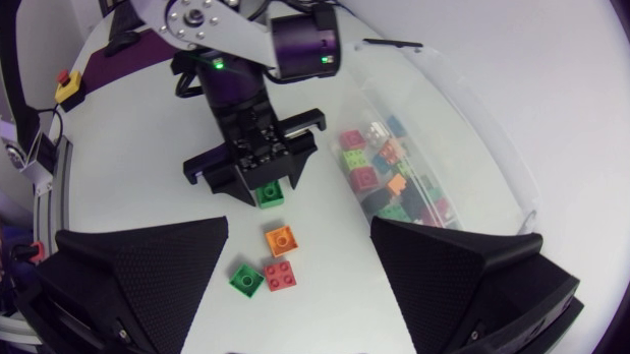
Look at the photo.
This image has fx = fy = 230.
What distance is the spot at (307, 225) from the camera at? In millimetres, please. 308 mm or so.
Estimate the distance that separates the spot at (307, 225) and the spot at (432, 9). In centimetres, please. About 62.2 cm.
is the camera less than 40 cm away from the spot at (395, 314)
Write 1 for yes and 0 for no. 1
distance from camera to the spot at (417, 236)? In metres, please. 0.075 m or so.
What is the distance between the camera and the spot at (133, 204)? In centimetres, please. Roughly 26.2 cm from the viewpoint.
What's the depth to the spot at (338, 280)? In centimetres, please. I'd estimate 28.0 cm.
